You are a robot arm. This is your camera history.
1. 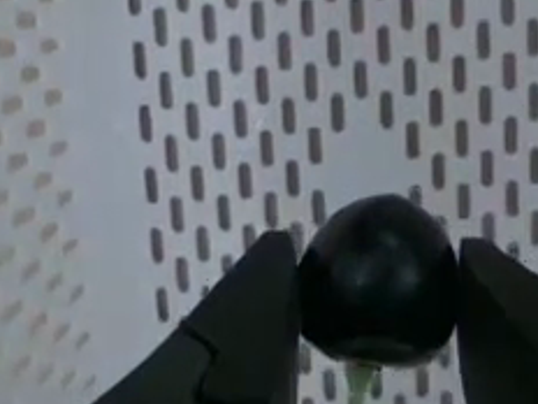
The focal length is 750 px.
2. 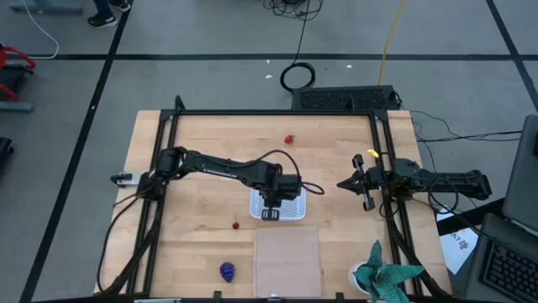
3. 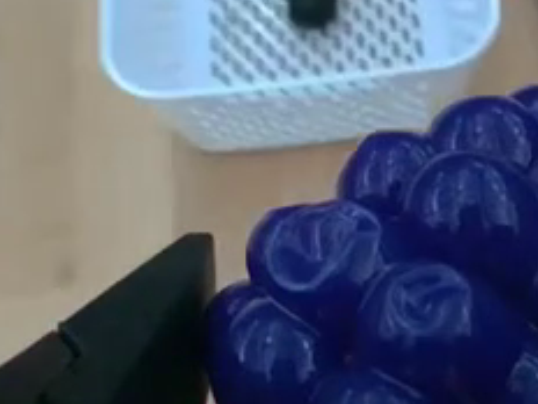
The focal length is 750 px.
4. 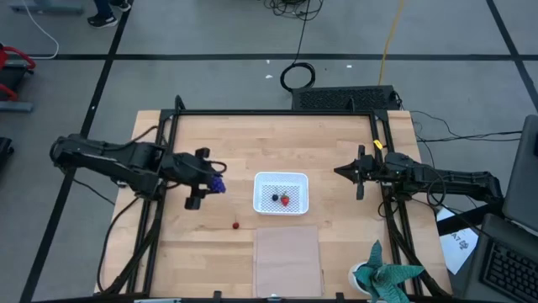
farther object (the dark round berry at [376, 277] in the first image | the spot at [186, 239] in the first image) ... The spot at [186, 239] in the first image
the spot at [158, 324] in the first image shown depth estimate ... 177 mm
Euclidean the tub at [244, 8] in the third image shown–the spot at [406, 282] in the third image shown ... 303 mm
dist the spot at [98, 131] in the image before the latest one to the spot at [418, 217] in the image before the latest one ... 297 mm
